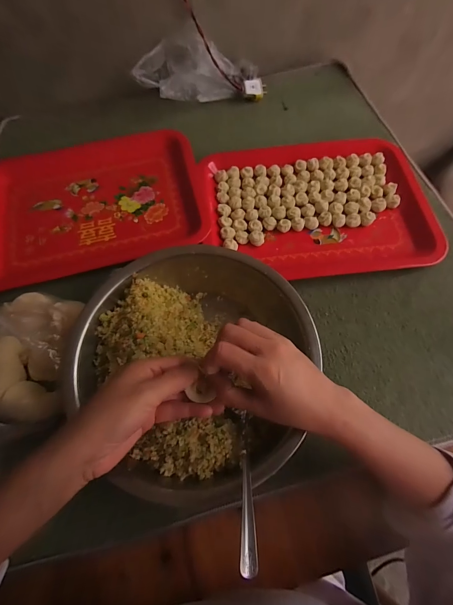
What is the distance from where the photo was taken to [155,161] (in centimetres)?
53.6

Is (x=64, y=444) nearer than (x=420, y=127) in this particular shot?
Yes

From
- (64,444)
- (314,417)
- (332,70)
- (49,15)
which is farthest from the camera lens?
(332,70)

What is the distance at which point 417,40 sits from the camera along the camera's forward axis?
2.217ft

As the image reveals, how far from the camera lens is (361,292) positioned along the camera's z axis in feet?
1.42

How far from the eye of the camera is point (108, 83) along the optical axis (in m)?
0.63

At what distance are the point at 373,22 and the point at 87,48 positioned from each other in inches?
23.61

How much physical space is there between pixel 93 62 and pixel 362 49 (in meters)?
0.59

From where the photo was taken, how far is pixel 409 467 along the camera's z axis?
258 millimetres

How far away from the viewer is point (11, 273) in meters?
0.45

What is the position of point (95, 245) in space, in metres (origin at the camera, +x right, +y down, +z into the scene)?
(-0.213, -0.092, 0.470)

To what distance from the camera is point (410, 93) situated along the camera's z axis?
78.6cm

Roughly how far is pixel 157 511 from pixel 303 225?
44.4 centimetres

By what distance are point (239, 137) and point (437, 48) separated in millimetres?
584

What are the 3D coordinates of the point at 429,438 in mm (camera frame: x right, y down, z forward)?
(250, 167, 358)

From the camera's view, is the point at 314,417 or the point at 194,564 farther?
the point at 194,564

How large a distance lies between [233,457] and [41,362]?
0.29 meters

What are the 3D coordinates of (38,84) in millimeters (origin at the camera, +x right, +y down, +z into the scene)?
(-378, -439, 580)

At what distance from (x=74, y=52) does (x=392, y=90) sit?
767mm

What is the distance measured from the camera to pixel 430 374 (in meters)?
0.39

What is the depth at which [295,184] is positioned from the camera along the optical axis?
501mm

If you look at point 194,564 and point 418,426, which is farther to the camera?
point 418,426

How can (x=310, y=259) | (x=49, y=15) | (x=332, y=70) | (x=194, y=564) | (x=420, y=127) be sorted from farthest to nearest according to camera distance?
1. (x=420, y=127)
2. (x=332, y=70)
3. (x=49, y=15)
4. (x=310, y=259)
5. (x=194, y=564)
